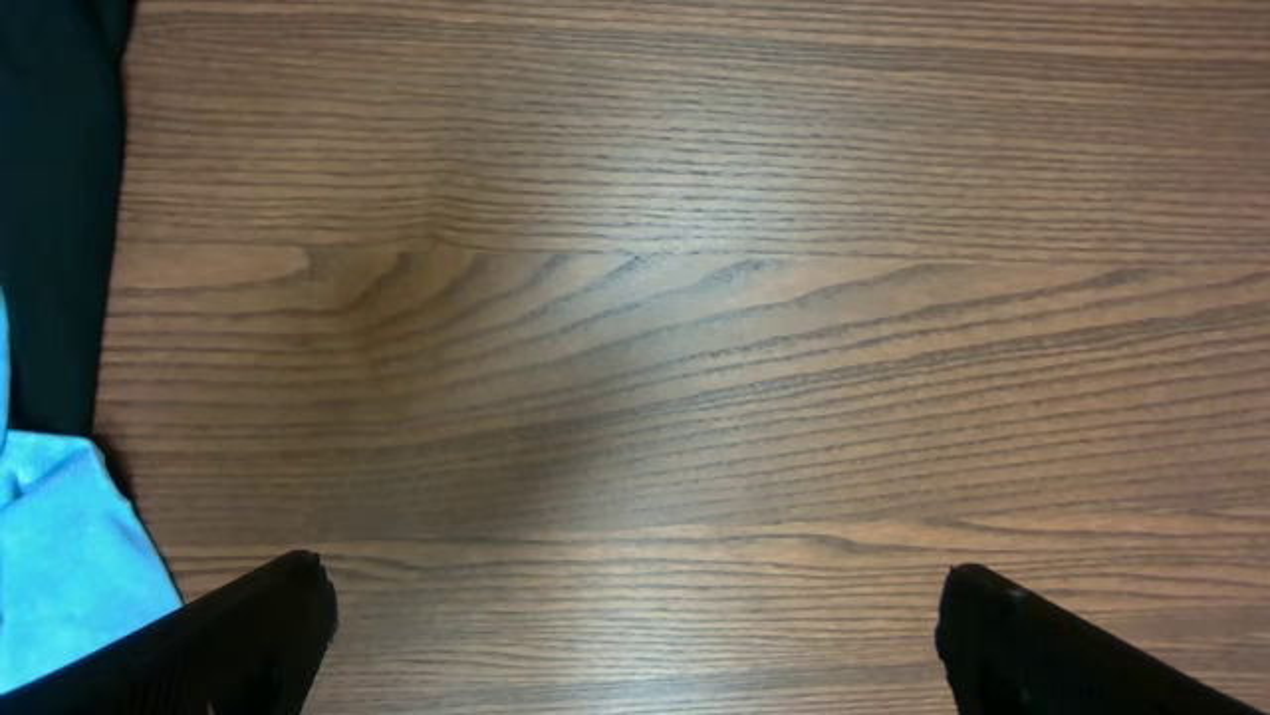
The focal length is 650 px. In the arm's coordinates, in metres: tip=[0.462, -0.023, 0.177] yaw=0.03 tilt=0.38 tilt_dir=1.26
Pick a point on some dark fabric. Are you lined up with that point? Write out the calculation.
Dark fabric: at (64, 36)
Where the gripper would land: (578, 394)
Gap right in the image ≈ -0.178 m
Gap up in the image ≈ 0.128 m
Image right, in the arm's axes = (cos(yaw), sin(yaw)) = (cos(0.03), sin(0.03)) = (1.000, 0.030)
Image up, in the arm's axes = (-sin(yaw), cos(yaw)) = (-0.030, 1.000)
Move = gap right × image right + gap up × image up = -0.178 × (1.000, 0.030) + 0.128 × (-0.030, 1.000) = (-0.182, 0.123) m
Goal = tip + move = (0.462, -0.023) + (-0.182, 0.123) = (0.280, 0.100) m
Length of the move = √((-0.182)² + 0.123²) = 0.220 m
Lined up (within 0.02 m)? 0.220 ≥ 0.02, so no
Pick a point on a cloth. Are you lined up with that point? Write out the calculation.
Cloth: at (86, 584)
Where the gripper would land: (578, 394)
Gap right in the image ≈ -0.193 m
Gap up in the image ≈ -0.074 m
Image right, in the arm's axes = (cos(yaw), sin(yaw)) = (cos(0.03), sin(0.03)) = (1.000, 0.030)
Image up, in the arm's axes = (-sin(yaw), cos(yaw)) = (-0.030, 1.000)
Move = gap right × image right + gap up × image up = -0.193 × (1.000, 0.030) + (-0.074) × (-0.030, 1.000) = (-0.191, -0.080) m
Goal = tip + move = (0.462, -0.023) + (-0.191, -0.080) = (0.271, -0.103) m
Length of the move = √((-0.191)² + (-0.080)²) = 0.207 m
Lined up (within 0.02 m)? 0.207 ≥ 0.02, so no
